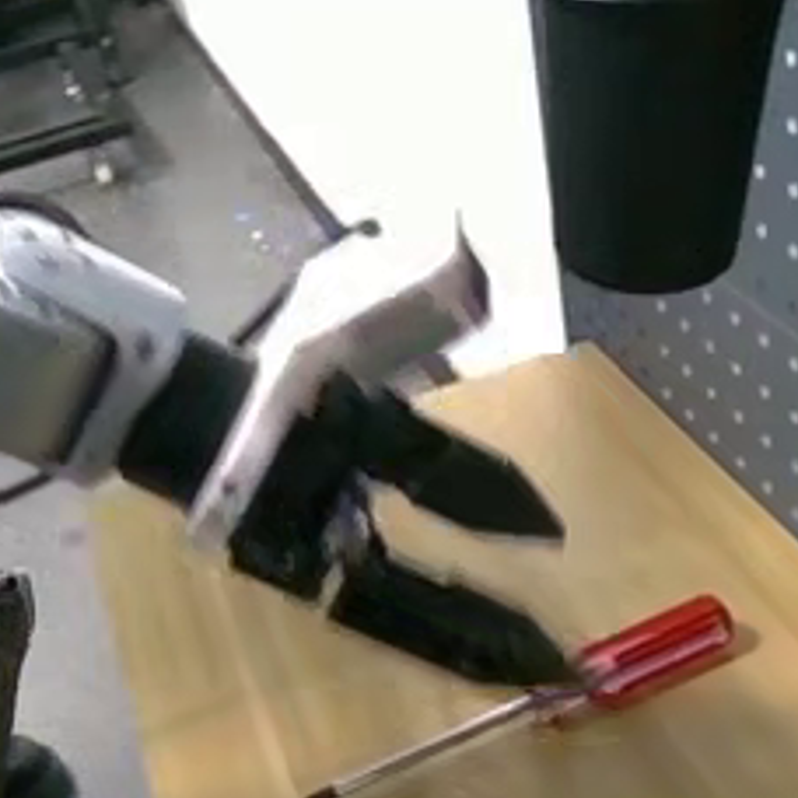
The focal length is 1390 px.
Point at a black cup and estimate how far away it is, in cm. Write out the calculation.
Location: (656, 12)
Edges: (540, 70), (768, 70)
Apparent size = 768 - 540 = 228 px
Physical size ≈ 6.7 cm
Distance from the camera = focal length · physical size / apparent size = 1390 · 6.7 / 228 = 40.8 cm
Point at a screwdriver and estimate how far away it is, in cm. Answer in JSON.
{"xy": [687, 642], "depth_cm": 53.4}
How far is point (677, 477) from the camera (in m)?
0.640
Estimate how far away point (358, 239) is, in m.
0.377
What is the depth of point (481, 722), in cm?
52.8
